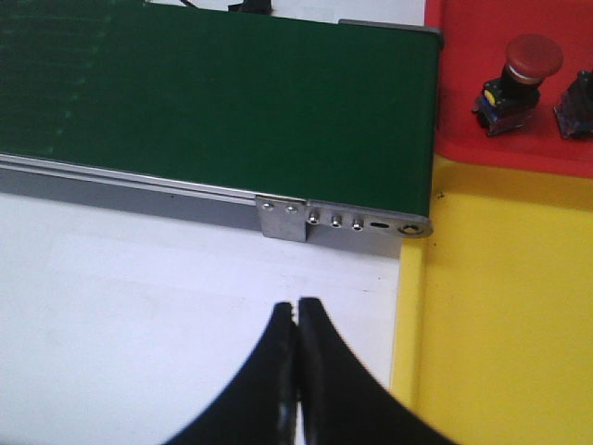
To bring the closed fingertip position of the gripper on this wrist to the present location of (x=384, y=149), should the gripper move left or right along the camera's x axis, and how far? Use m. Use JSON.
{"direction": "right", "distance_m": 0.057}

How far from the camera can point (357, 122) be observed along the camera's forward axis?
30.7cm

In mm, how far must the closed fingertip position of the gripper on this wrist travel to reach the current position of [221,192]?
189

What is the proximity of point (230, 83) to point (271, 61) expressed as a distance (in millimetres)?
34

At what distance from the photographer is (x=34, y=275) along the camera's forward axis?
34.5cm

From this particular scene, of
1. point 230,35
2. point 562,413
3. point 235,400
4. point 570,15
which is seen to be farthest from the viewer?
point 570,15

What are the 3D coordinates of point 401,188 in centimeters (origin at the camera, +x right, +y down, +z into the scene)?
(6.8, -1.5, 28.6)

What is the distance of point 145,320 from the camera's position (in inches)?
12.95

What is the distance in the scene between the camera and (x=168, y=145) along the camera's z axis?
0.305 metres

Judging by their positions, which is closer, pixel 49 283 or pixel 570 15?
pixel 49 283

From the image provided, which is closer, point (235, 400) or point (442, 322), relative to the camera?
point (235, 400)

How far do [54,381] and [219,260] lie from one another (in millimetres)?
136

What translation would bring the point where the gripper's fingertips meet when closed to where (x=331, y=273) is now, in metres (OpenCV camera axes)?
(0.025, 0.013, 0.222)

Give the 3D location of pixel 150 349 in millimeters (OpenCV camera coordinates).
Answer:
(-100, 96, 320)

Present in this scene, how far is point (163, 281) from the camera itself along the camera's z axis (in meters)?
0.340

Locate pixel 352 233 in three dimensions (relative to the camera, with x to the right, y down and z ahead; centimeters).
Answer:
(4.5, 1.6, 35.0)

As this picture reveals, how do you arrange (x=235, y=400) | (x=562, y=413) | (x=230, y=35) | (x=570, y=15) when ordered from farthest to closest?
(x=570, y=15) → (x=230, y=35) → (x=562, y=413) → (x=235, y=400)

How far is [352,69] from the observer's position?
325 millimetres

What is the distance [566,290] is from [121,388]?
31.5 centimetres

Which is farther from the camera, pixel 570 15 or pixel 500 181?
pixel 570 15

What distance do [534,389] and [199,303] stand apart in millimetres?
232

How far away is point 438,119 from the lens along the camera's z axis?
38.2cm

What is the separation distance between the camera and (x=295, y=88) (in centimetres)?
32.1

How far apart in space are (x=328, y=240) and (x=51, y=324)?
0.209 meters

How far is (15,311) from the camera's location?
1.097ft

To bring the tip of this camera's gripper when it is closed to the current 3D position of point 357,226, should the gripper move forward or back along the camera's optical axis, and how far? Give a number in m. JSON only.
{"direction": "forward", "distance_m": 0.172}

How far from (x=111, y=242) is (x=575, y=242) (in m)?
0.349
